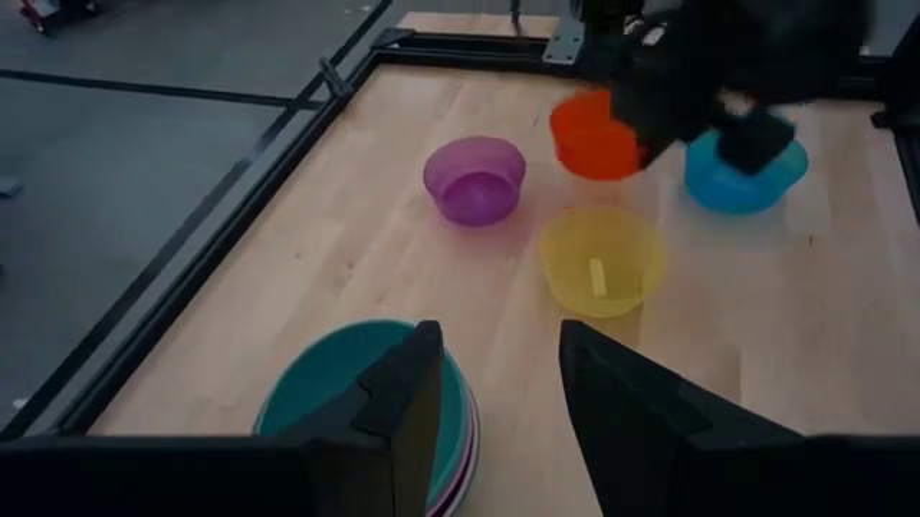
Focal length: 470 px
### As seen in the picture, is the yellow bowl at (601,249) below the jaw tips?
no

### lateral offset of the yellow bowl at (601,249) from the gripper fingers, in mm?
right by 134 mm

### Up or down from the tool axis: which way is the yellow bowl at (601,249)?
down

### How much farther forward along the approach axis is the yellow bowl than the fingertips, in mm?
368 mm

